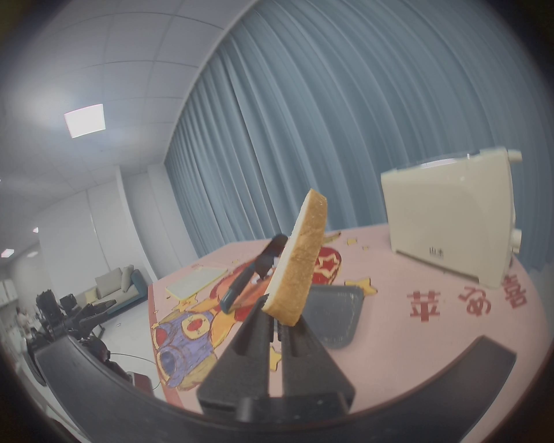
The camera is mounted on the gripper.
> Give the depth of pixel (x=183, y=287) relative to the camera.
17.6 inches
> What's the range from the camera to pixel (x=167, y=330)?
9.3 inches
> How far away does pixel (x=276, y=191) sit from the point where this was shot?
47.2 inches
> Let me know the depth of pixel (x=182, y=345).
7.5 inches
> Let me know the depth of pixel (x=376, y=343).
4.6 inches
